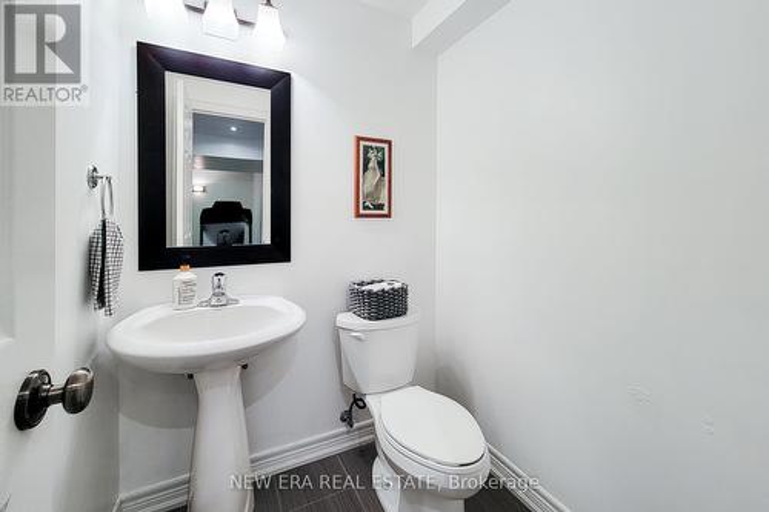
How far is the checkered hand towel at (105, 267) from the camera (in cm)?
99.7
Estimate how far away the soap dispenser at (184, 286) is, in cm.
128.5
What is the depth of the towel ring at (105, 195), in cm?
99.4
